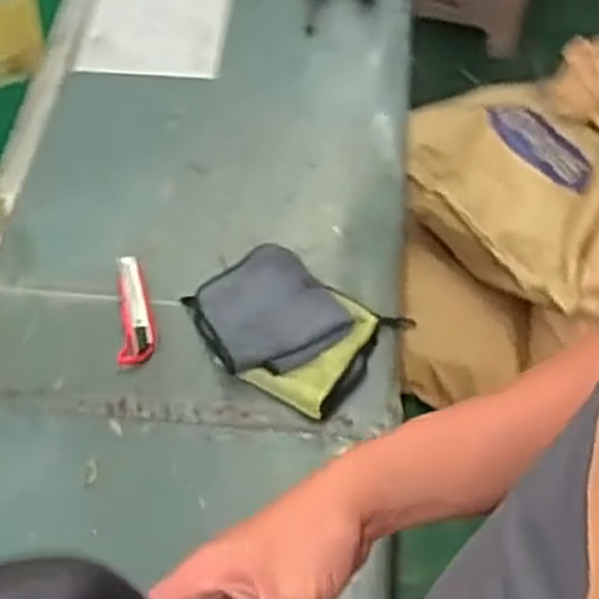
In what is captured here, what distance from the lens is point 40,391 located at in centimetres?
96.9

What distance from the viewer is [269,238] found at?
3.749ft

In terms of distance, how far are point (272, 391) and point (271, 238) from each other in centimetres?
25.5

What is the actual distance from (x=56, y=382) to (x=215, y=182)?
0.352 meters

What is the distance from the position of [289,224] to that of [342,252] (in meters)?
0.078

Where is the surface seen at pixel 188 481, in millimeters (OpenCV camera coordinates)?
(-117, 192, 917)

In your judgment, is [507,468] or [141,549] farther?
[141,549]

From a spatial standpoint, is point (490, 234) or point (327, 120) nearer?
point (327, 120)

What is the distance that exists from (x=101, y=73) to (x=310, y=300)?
1.737 feet

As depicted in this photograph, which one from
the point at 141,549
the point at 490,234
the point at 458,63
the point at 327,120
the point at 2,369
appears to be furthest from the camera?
the point at 458,63

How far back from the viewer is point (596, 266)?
1562 millimetres

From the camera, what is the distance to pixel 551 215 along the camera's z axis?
5.232ft

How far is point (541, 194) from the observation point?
5.189 ft

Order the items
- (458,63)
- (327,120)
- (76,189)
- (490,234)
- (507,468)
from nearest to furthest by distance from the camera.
(507,468)
(76,189)
(327,120)
(490,234)
(458,63)

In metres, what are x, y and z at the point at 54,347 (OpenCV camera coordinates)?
(-0.282, 0.056, 1.001)

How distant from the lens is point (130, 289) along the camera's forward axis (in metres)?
1.060

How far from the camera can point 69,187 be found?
110.9 centimetres

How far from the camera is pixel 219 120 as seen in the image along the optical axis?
123.3 centimetres

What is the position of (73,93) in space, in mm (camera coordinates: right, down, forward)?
(-318, -289, 1226)

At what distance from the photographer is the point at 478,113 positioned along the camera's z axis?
1616 mm

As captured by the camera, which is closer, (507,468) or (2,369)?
(507,468)

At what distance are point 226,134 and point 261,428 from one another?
458mm
